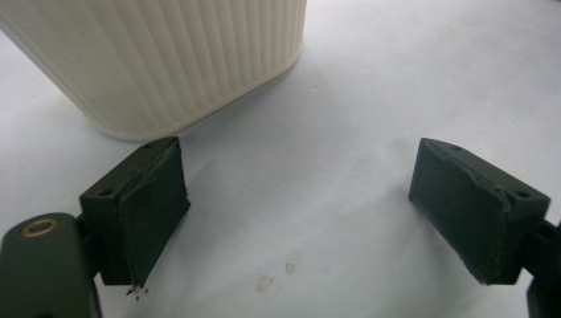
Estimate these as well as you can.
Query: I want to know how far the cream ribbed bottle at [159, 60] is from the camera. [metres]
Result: The camera is 0.085 m from the cream ribbed bottle at [159, 60].
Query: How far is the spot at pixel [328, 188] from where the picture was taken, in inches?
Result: The spot at pixel [328, 188] sits about 4.2 in away.
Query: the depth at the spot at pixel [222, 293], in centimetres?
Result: About 9.0 cm from the camera.
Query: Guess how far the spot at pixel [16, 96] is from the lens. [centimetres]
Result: Looks like 12.2 cm.
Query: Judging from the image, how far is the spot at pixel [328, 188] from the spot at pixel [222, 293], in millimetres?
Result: Approximately 50 mm.
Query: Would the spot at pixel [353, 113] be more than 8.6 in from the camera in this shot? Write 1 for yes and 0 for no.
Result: 0
